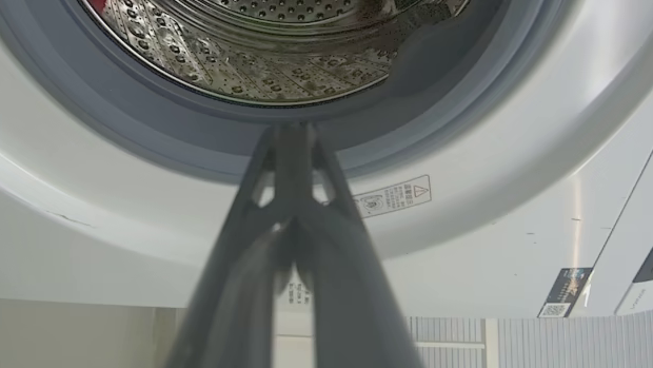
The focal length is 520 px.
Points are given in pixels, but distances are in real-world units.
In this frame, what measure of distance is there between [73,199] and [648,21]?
39.9cm

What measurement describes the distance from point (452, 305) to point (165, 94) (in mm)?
283

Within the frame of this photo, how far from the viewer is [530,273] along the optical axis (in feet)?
1.370

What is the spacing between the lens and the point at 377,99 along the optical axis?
0.380m

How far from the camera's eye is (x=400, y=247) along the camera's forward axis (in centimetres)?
40.5

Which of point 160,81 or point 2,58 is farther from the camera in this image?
point 160,81

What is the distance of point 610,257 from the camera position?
16.13 inches

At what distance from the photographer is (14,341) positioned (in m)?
0.876

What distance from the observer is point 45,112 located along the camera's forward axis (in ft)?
1.120

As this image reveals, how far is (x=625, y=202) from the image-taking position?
370 mm

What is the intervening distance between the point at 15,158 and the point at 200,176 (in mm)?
134

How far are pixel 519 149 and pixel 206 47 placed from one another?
45.3 cm

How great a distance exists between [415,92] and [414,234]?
4.36 inches

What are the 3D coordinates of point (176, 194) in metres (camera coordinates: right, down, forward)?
(-0.114, 0.008, 0.390)

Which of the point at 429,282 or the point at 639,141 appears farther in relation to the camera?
the point at 429,282

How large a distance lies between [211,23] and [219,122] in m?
0.357

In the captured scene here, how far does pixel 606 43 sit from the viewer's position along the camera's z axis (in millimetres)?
302

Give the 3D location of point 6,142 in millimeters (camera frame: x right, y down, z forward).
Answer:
(-227, -28, 355)

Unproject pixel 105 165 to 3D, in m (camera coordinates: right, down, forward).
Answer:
(-0.161, -0.013, 0.372)

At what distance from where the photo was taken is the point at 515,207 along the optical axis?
37.0 cm
